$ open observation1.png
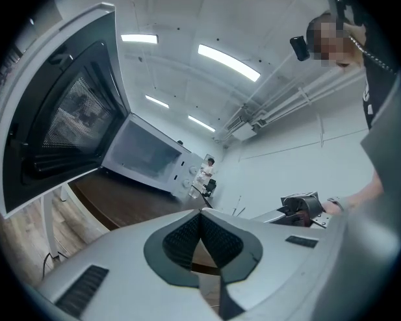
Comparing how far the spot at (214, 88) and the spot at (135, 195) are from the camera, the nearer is the spot at (135, 195).
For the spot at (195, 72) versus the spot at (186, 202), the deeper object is the spot at (195, 72).
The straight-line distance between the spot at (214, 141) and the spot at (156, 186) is 16 feet.
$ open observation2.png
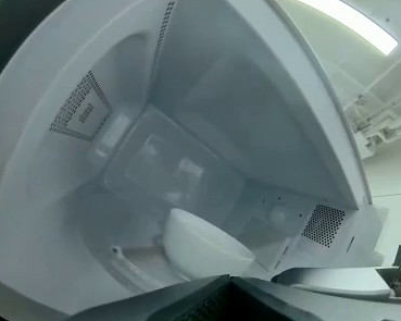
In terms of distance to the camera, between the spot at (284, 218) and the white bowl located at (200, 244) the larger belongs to the spot at (284, 218).
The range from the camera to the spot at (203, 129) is 1 foot.
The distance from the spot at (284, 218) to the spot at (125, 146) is 1 foot.
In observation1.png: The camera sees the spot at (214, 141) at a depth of 16 feet.
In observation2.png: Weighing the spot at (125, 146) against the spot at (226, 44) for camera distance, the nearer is the spot at (226, 44).
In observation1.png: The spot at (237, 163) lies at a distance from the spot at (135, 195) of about 12 feet.
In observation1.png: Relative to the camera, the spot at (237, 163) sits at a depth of 11 feet.
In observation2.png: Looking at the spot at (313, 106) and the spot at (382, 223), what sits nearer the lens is the spot at (313, 106).
